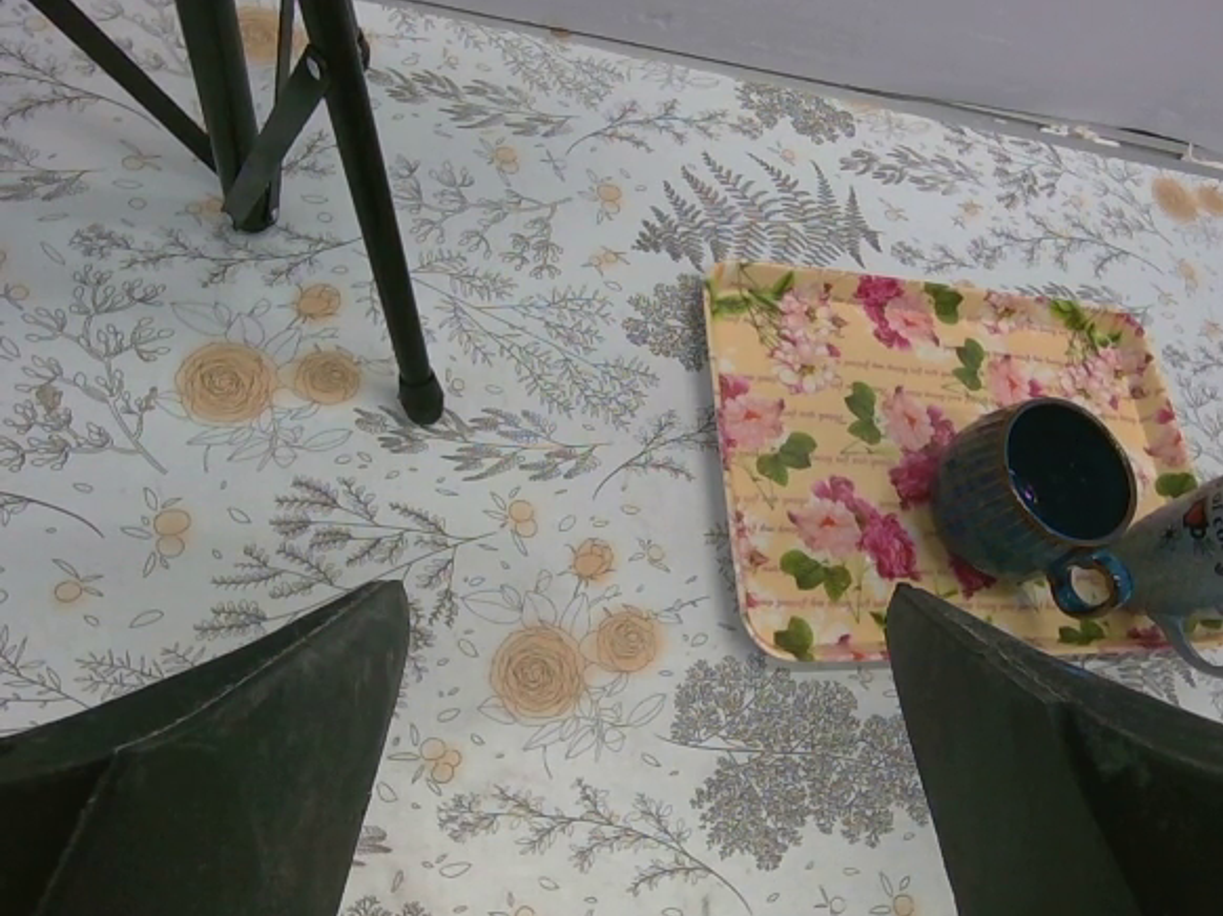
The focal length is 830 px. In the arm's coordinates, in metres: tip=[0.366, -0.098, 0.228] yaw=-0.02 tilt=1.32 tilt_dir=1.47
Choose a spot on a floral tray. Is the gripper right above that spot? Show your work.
Floral tray: at (847, 372)
Where the gripper would land: (494, 756)
Error right in the image ≈ 0.169 m
Error up in the image ≈ 0.206 m
Image right, in the arm's axes = (cos(yaw), sin(yaw)) = (cos(-0.02), sin(-0.02)) = (1.000, -0.020)
Image up, in the arm's axes = (-sin(yaw), cos(yaw)) = (0.020, 1.000)
Move = error right × image right + error up × image up = 0.169 × (1.000, -0.020) + 0.206 × (0.020, 1.000) = (0.173, 0.203) m
Target = tip + move = (0.366, -0.098) + (0.173, 0.203) = (0.539, 0.105) m
Distance to move = √(0.173² + 0.203²) = 0.267 m
Lined up (within 0.02 m)? 0.267 ≥ 0.02, so no
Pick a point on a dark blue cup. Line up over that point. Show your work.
Dark blue cup: at (1020, 503)
Where the gripper would land: (494, 756)
Error right in the image ≈ 0.211 m
Error up in the image ≈ 0.108 m
Image right, in the arm's axes = (cos(yaw), sin(yaw)) = (cos(-0.02), sin(-0.02)) = (1.000, -0.020)
Image up, in the arm's axes = (-sin(yaw), cos(yaw)) = (0.020, 1.000)
Move = error right × image right + error up × image up = 0.211 × (1.000, -0.020) + 0.108 × (0.020, 1.000) = (0.213, 0.104) m
Target = tip + move = (0.366, -0.098) + (0.213, 0.104) = (0.579, 0.006) m
Distance to move = √(0.213² + 0.104²) = 0.237 m
Already lined up (within 0.02 m)? 0.237 ≥ 0.02, so no
